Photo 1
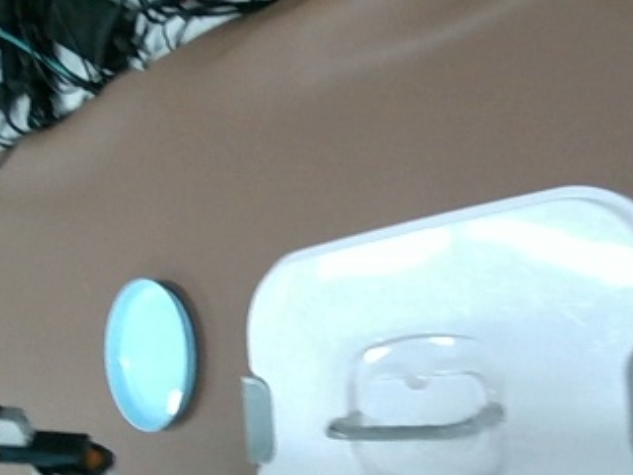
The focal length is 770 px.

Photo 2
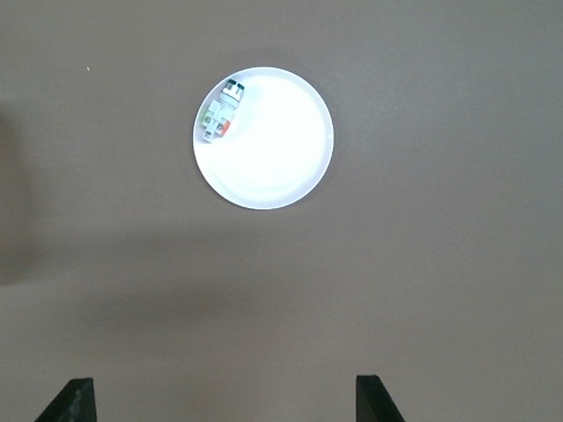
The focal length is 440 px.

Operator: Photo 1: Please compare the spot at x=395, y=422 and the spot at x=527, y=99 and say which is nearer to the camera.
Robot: the spot at x=395, y=422
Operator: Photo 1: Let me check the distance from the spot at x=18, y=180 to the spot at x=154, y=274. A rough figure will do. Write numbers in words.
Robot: forty-three centimetres
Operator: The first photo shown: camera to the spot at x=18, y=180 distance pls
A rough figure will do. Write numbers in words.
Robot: one hundred twenty-nine centimetres
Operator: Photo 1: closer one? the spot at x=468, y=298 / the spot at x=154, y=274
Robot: the spot at x=468, y=298
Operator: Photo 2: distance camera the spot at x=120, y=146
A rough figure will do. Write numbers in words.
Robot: fifty-nine centimetres
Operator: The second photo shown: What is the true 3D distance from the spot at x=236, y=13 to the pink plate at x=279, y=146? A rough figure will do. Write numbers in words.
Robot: eighteen centimetres
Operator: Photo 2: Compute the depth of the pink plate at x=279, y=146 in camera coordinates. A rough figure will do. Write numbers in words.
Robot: sixty centimetres
